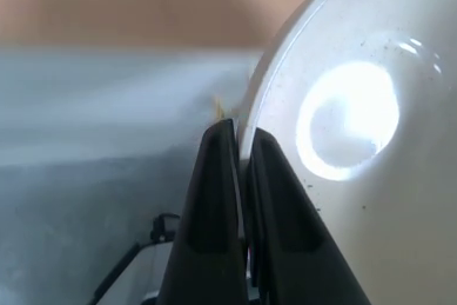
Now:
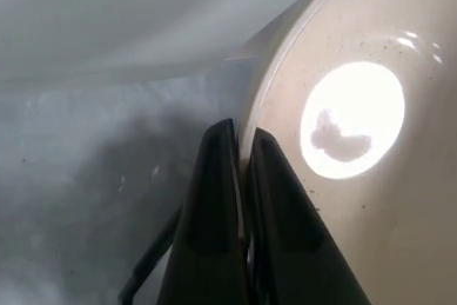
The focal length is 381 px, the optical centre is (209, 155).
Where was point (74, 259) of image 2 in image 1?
[46, 291]
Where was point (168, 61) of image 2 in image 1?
[130, 147]
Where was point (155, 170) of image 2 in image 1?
[115, 222]
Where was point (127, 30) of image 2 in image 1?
[107, 134]
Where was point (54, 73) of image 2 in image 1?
[54, 151]
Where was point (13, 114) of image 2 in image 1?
[12, 176]
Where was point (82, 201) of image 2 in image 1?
[57, 244]
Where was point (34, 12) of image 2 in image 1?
[62, 128]
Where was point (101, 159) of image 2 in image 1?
[75, 212]
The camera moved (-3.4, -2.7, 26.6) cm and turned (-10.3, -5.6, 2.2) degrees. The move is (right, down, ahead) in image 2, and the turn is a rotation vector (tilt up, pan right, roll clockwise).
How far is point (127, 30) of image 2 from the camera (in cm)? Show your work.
Match in image 1: (107, 134)
Lens distortion: small
Corrected for the turn = (107, 134) rotated by (10.3, 5.6, -2.2) degrees = (142, 68)
Shift in y = 68 - 30 = 38 px
Pixels from centre = 68 - 155 = -87 px
Depth = (focal length × move down - pixels from centre × move ahead) / shift = (381 × (-2.7) - (-87) × 26.6) / 38 = (-1028.7 - (-2314.2)) / 38 = 1285.5 / 38 = 33.8 cm
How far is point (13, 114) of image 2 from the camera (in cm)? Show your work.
Match in image 1: (12, 176)
Lens distortion: small
Corrected for the turn = (12, 176) rotated by (10.3, 5.6, -2.2) degrees = (56, 114)
Shift in x = 56 - 13 = 43 px
Pixels from centre = 56 - 209 = -153 px
Depth = (focal length × move right - pixels from centre × move ahead) / shift = (381 × (-3.4) - (-153) × 26.6) / 43 = (-1295.4 - (-4069.8)) / 43 = 2774.4 / 43 = 64.5 cm
